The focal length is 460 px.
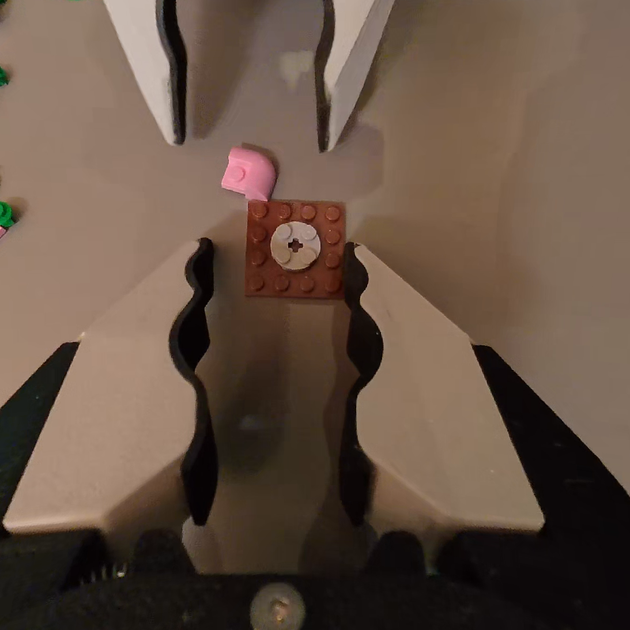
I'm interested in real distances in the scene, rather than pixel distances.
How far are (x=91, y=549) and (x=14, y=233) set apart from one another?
0.124 meters

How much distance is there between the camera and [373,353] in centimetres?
10.2

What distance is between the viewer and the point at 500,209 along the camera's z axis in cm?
16.4

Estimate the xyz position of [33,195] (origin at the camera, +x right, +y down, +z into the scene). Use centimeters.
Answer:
(-9.5, -4.0, 14.7)

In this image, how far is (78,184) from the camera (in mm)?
150

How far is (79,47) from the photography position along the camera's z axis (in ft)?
0.519

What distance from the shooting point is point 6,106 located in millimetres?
152

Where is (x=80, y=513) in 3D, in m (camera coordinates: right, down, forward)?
(-0.032, 0.027, 0.063)

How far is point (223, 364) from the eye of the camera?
0.145m

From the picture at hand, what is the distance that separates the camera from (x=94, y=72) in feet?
0.516

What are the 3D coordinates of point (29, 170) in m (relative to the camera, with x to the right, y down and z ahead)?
(-0.097, -0.049, 0.149)

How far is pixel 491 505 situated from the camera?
2.67 inches

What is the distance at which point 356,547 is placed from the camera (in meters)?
0.140
